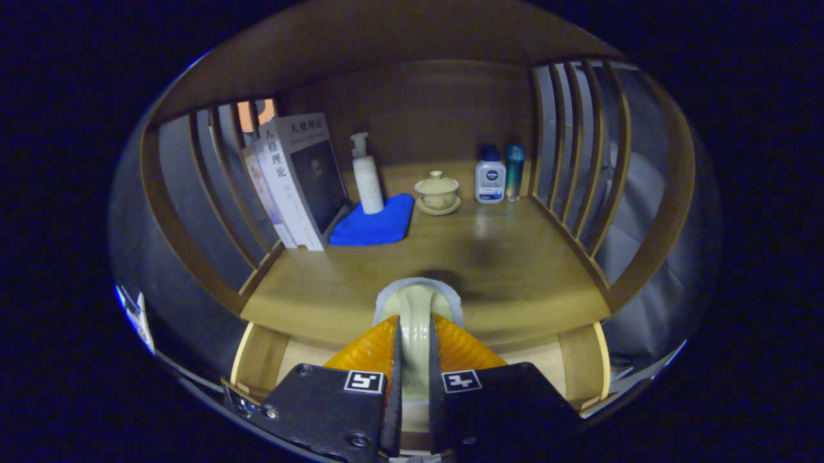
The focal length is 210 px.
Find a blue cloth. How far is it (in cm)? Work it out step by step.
Pixel: (364, 229)
Opposite edges: (335, 227), (410, 216)
Size in the image = sqrt((410 - 335)**2 + (227 - 216)**2) = 76 px
Actual size ~ 13.9 cm
Distance = focal length * actual size / size in the image = 210 * 13.9 / 76 = 38.4 cm
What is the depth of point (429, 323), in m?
0.12
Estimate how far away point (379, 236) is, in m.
0.34
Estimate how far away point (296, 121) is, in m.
0.24
